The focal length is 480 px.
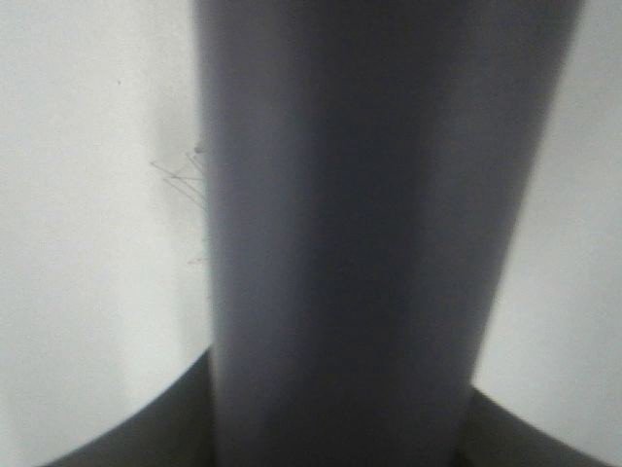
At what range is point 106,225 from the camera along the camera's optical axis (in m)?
0.153

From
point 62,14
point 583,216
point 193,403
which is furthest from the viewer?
point 583,216

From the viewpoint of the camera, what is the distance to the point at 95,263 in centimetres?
16.0

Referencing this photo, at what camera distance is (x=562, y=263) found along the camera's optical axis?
156 mm

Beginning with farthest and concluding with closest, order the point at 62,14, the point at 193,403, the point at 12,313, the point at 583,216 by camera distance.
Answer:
the point at 12,313 → the point at 583,216 → the point at 62,14 → the point at 193,403

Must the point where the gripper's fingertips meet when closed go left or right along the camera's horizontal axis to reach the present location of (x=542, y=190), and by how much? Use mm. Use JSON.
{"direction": "right", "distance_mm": 68}

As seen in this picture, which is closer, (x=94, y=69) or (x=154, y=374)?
(x=94, y=69)

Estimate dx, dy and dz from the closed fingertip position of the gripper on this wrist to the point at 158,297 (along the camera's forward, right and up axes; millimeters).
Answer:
(45, -52, 4)

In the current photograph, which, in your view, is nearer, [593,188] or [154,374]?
[593,188]

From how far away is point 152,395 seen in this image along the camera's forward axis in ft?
0.607

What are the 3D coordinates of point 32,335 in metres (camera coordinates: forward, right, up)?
(0.173, -0.098, -0.042)

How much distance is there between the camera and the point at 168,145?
0.142m

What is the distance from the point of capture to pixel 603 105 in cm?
13.4

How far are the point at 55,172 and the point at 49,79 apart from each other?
1.08 inches

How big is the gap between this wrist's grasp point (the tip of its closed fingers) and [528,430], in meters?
0.059

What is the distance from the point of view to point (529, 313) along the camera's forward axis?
0.165 metres

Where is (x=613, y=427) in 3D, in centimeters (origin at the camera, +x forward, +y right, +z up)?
(18.7, 11.6, -8.1)

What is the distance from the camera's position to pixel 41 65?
13.2cm

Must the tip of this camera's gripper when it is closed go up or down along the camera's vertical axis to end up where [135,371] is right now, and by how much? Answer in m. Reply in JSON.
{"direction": "down", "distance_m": 0.025}

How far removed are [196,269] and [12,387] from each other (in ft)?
0.300

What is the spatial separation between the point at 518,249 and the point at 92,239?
13.5 cm

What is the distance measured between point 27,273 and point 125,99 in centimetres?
7.1

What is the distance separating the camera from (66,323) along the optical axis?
0.171 metres

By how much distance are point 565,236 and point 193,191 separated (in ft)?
0.378

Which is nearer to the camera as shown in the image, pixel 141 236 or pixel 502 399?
pixel 141 236

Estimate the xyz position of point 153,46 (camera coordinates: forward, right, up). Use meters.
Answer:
(0.130, -0.042, 0.045)

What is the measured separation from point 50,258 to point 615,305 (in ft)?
0.611
